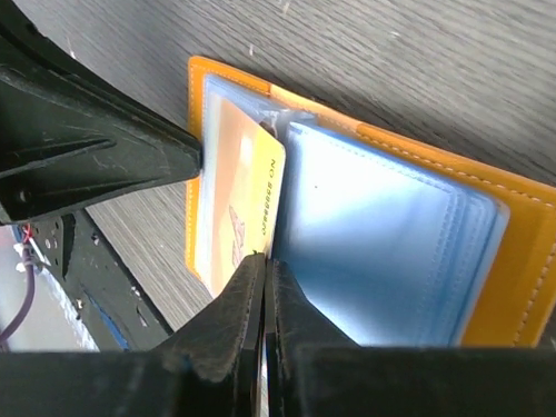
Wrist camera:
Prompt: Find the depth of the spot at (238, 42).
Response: about 18.1 cm

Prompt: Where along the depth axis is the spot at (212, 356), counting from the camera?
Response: about 7.4 cm

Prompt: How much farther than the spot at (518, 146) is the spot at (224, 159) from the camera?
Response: about 5.9 cm

